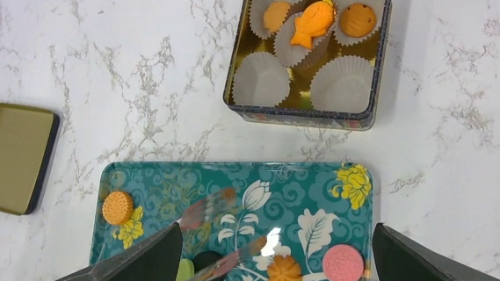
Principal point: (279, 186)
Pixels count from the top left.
Operator: what's the x/y/z offset of the orange cookie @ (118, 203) from the fingertips in cm? camera axes: x right, y down, z forward
Robot: (-22.2, 0.3, 32.5)
Operator: Where does the white paper cup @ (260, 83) lie, in cm, relative to the point between the gripper's closed fingertips? Use camera axes x right, y down, z forward.
Robot: (-2.2, -15.1, 28.7)
